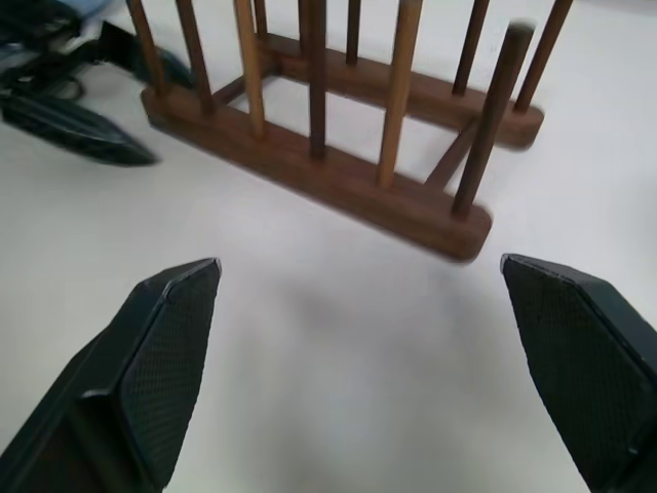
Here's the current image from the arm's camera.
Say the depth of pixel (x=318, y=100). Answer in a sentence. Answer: It's roughly 179 mm from the lens.
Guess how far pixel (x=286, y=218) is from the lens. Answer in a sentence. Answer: It's about 202 mm away.
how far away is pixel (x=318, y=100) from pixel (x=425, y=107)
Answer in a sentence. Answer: They're about 103 mm apart.
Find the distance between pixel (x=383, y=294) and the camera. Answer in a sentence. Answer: The depth is 172 mm.
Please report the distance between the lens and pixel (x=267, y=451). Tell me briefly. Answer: About 131 mm from the camera.
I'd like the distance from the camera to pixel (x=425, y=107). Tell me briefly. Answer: 254 mm from the camera.
